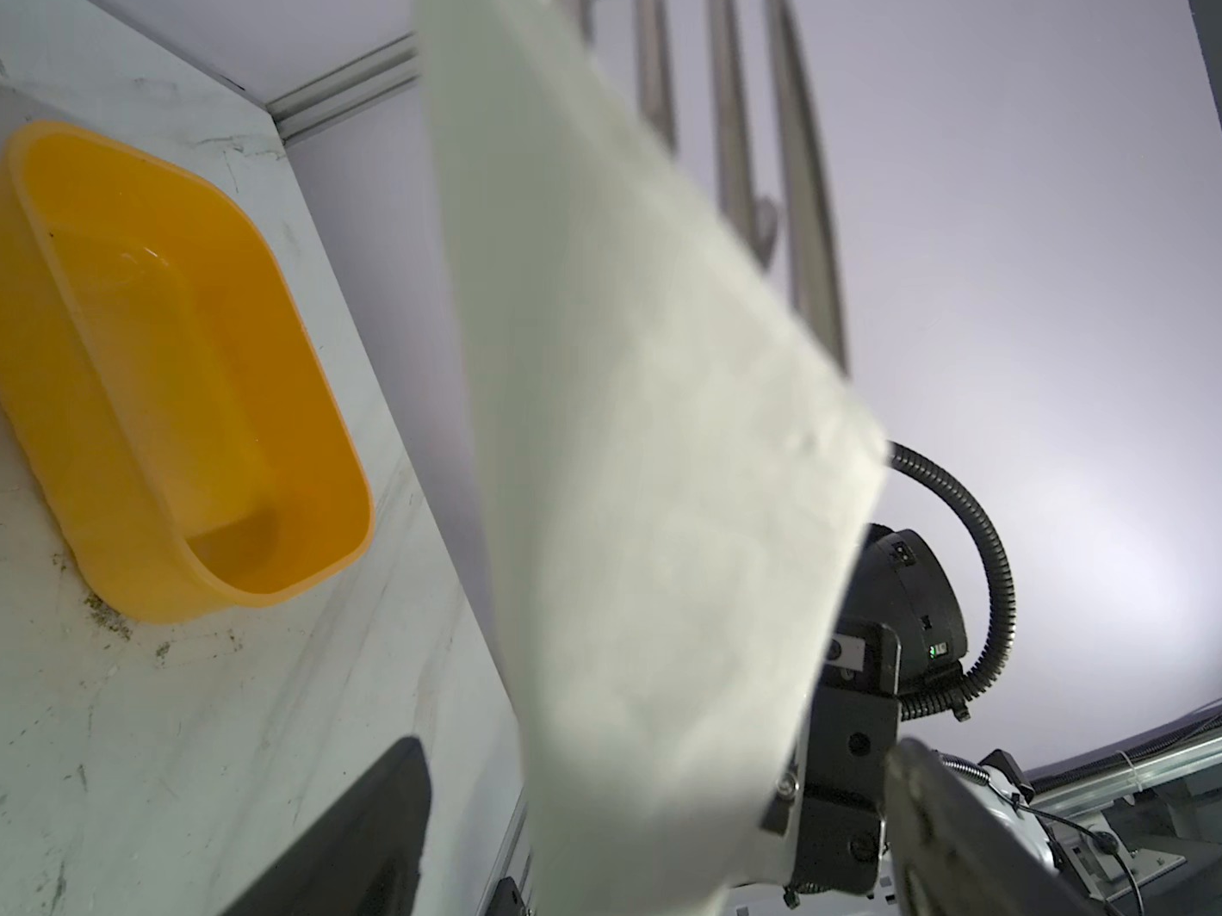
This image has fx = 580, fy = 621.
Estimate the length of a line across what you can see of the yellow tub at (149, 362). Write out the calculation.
Real size ≈ 16.9 cm
Opposite edges: (13, 429), (292, 299)
Size in the image = √((292 − 13)² + (429 − 299)²) = 308 px
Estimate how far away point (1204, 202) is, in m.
0.643
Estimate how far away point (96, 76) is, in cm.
39.7
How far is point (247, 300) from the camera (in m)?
0.406
